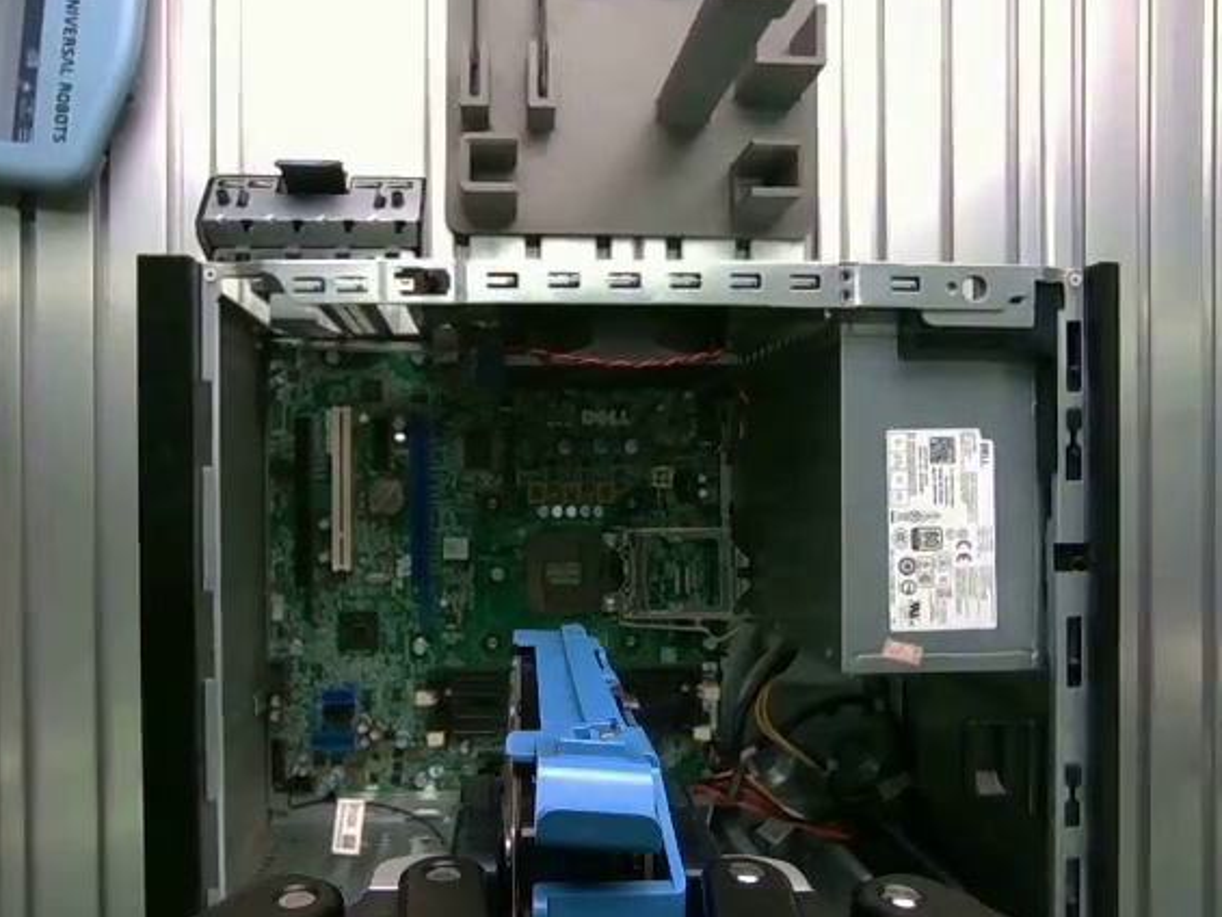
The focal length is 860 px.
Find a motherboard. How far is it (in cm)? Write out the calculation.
Location: (459, 504)
Endpoints: (271, 568), (742, 568)
Apparent span = 742 - 271 = 471 px
Physical span ~ 24.7 cm
Depth = focal length * physical span / apparent span = 860 * 24.7 / 471 = 45.1 cm
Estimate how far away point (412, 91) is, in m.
0.476
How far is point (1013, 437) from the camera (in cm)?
32.8
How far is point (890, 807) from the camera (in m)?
0.468
